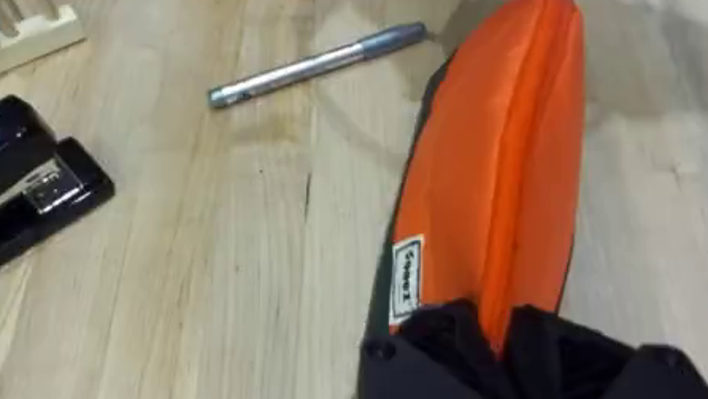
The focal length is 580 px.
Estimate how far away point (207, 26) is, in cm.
36.9
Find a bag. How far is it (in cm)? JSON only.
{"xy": [502, 188], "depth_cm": 21.7}
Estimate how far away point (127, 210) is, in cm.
30.9
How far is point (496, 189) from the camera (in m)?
0.22
